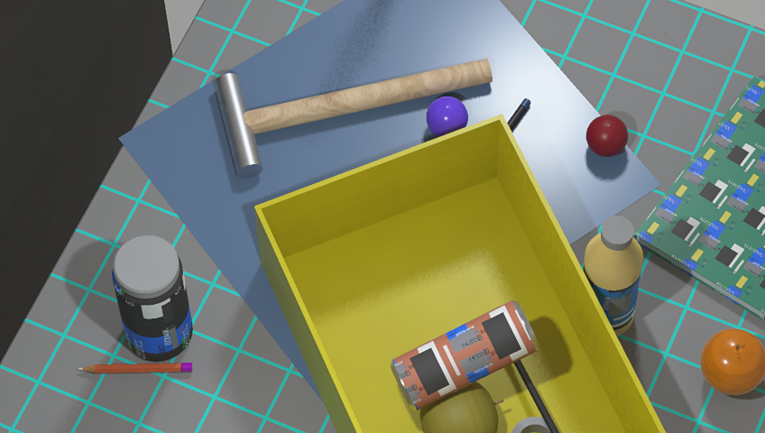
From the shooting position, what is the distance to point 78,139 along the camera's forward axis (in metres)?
3.224

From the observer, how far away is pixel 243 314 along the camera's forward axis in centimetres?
266.0

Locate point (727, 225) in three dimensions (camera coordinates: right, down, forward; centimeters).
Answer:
(34.3, 0.9, 268.2)

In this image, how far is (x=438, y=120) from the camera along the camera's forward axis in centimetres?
271.8

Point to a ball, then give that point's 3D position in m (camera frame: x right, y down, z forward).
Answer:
[607,135], at (0.226, -0.081, 2.703)

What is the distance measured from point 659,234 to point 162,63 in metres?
0.954

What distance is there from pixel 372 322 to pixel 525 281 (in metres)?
0.158

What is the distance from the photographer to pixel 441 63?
9.160 feet

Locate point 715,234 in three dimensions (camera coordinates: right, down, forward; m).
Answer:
(0.331, 0.017, 2.678)

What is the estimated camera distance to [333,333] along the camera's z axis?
2.645m

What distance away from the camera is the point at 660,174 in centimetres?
272.8

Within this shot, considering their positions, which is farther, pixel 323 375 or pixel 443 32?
pixel 443 32

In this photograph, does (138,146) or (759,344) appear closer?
(759,344)

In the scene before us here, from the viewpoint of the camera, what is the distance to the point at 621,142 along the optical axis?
8.888ft

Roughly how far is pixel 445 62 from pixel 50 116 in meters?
0.544

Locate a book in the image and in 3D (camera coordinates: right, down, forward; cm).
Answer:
(720,208), at (33.7, -0.8, 269.1)

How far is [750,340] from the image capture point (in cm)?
257.8

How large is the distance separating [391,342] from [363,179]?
16.3 centimetres
